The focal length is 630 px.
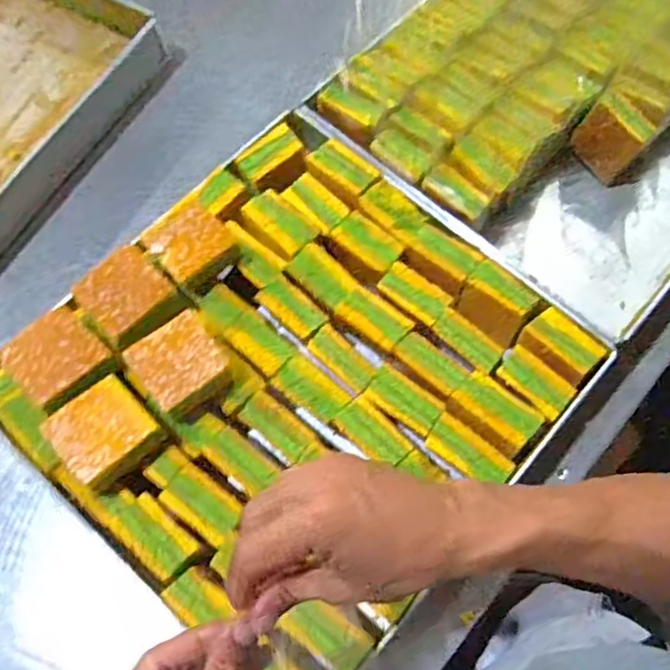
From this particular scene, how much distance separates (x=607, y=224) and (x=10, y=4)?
2.684 ft

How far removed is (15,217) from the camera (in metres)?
0.77

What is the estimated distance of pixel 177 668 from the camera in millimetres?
323

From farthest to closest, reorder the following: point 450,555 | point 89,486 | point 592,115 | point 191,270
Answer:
point 592,115 → point 191,270 → point 89,486 → point 450,555

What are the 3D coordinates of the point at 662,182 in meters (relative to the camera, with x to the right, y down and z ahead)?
(0.394, -0.183, 0.716)

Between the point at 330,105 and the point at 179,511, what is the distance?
45.1 centimetres

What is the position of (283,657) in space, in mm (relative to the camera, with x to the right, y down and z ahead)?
(-39, 259, 505)

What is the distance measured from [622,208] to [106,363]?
57.7 cm

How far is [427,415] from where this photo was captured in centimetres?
57.3

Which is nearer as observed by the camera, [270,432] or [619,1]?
[270,432]

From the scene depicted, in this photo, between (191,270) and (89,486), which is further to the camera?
(191,270)

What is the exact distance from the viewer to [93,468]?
0.55 metres

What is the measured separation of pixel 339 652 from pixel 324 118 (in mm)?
538

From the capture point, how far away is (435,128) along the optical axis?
0.69 m

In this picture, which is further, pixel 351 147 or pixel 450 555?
pixel 351 147

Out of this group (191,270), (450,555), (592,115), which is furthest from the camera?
(592,115)

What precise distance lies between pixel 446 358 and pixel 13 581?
1.517 feet

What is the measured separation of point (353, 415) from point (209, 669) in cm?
28.6

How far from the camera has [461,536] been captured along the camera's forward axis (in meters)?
0.32

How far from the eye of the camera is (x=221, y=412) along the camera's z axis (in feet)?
1.97

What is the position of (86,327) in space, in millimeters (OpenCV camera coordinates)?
(-218, -5, 598)

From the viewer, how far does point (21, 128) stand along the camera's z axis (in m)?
0.83

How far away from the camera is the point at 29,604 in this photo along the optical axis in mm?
625
